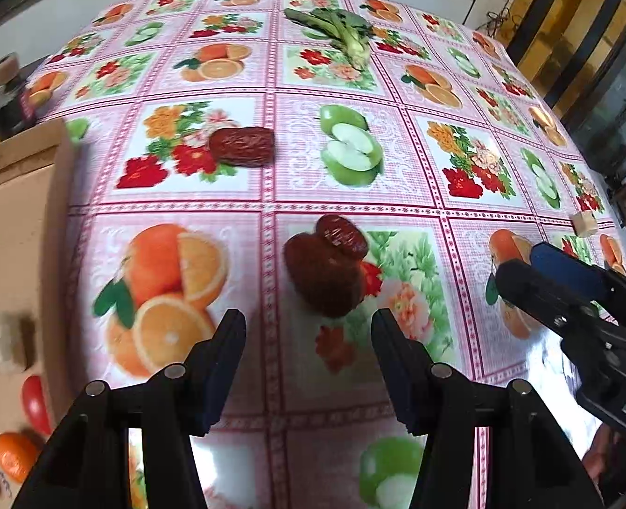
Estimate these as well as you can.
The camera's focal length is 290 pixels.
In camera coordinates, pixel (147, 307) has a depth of 5.3 inches.
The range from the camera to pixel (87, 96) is 7.8 inches.
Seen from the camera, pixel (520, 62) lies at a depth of 34.2 inches.
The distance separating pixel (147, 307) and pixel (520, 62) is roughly 63.5 inches.
